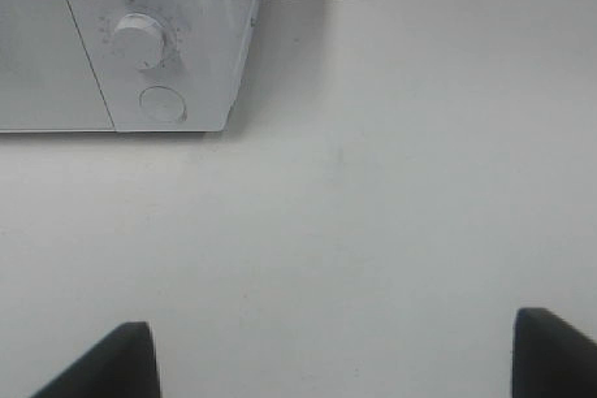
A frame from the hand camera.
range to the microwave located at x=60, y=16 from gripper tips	0.43 m
